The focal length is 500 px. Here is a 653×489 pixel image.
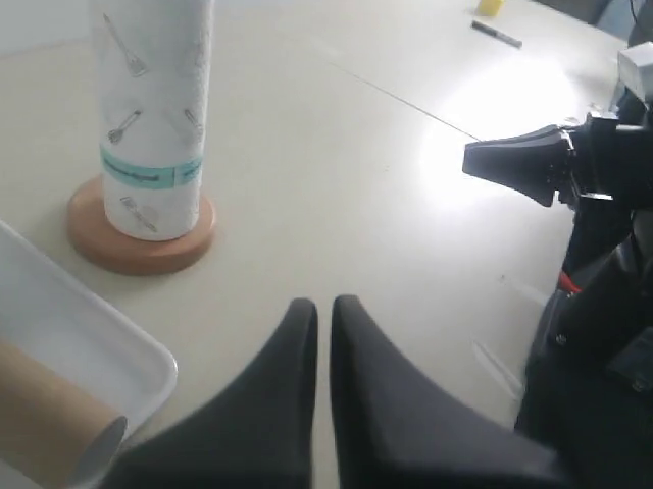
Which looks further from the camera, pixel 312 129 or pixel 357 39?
pixel 357 39

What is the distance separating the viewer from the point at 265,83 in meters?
0.784

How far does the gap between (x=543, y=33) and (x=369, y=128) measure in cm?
104.0

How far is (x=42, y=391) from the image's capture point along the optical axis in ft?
0.941

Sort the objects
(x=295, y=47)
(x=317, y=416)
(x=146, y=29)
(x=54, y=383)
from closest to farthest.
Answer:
(x=54, y=383) → (x=146, y=29) → (x=317, y=416) → (x=295, y=47)

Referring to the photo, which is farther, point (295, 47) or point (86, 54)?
point (295, 47)

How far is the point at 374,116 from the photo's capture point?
2.591 feet

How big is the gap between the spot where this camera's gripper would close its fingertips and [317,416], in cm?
28.5

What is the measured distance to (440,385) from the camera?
0.423 metres

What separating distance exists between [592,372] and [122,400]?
0.386 metres

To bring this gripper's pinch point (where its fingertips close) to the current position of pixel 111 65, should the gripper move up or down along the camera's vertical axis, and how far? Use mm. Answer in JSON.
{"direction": "up", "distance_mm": 136}

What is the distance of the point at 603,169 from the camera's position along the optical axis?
366 mm

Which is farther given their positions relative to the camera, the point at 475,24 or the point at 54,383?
the point at 475,24

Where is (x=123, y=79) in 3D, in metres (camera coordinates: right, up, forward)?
(-0.136, 0.096, 0.343)

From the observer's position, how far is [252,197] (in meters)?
0.556

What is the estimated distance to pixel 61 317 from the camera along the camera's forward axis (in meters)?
0.384

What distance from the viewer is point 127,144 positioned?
0.378m

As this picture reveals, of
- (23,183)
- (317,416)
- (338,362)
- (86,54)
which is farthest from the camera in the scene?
(86,54)

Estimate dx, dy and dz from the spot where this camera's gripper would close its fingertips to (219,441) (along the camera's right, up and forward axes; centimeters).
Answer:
(-1.4, 0.6, -6.1)

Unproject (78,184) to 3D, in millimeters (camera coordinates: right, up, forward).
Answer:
(-242, 36, 497)

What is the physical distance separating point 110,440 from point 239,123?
1.481 ft

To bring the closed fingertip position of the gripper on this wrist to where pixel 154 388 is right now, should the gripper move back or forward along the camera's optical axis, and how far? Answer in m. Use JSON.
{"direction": "forward", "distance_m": 0.239}

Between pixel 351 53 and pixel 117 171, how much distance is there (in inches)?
27.14

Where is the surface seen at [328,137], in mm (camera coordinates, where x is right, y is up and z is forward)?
(5, 119, 703)

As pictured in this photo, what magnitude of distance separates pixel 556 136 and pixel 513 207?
310 mm

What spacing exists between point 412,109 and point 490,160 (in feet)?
1.544

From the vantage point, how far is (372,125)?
30.03 inches
